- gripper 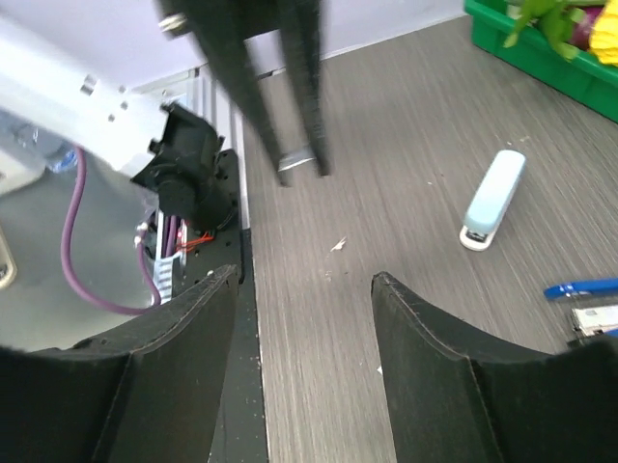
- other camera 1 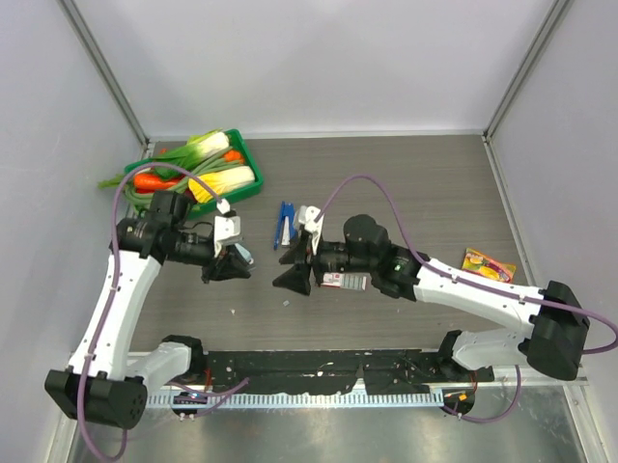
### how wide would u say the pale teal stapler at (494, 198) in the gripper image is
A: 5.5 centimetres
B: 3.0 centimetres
B: 3.0 centimetres

